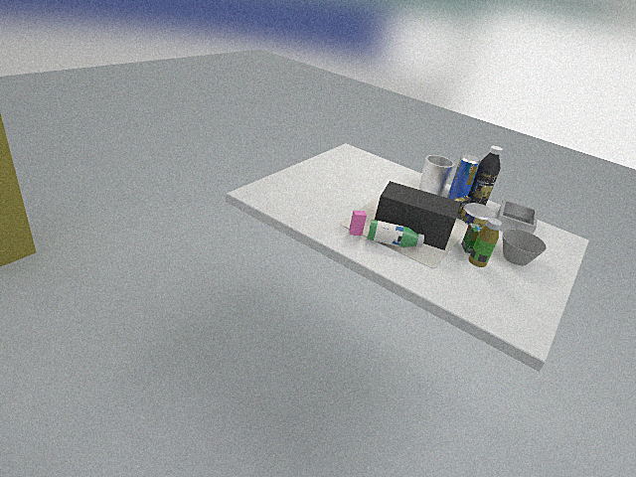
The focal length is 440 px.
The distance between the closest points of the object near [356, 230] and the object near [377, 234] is 1.3 centimeters.
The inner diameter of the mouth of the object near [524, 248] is 9.8 centimeters.
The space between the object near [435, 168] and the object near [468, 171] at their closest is 1.3 centimeters.
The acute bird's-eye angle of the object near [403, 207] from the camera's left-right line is 22°.
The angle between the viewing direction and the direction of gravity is 57°.
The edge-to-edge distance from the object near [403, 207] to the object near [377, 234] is 1.4 centimeters.
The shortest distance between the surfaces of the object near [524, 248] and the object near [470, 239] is 5.7 centimeters.
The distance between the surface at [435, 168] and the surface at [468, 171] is 8.9 centimeters.
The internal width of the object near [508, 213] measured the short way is 7.8 centimeters.
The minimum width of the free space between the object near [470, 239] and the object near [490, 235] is 1.0 centimeters.
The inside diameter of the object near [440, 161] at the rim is 7.3 centimeters.
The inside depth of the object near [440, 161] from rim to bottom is 9.2 centimeters.
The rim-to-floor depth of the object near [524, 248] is 4.9 centimeters.
